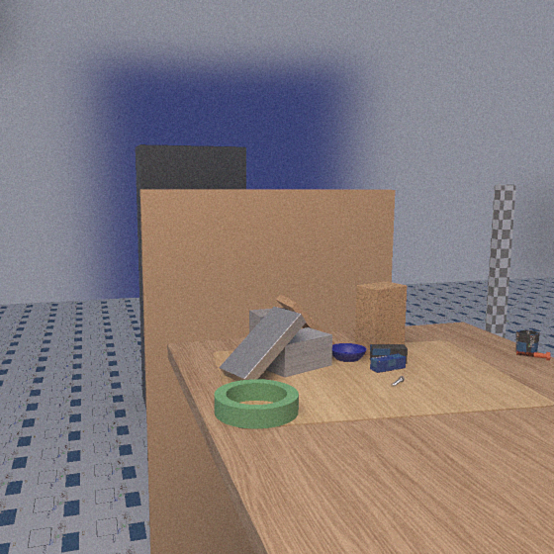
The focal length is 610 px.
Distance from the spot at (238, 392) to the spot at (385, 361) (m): 0.248
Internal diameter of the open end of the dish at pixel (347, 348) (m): 0.058
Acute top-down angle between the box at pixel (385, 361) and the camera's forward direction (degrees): 63
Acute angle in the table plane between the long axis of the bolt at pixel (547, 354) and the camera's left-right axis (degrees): 20
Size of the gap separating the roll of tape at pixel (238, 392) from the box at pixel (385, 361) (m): 0.181
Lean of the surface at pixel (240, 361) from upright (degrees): 52
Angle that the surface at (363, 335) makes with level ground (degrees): 90
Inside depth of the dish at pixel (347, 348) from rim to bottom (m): 0.013
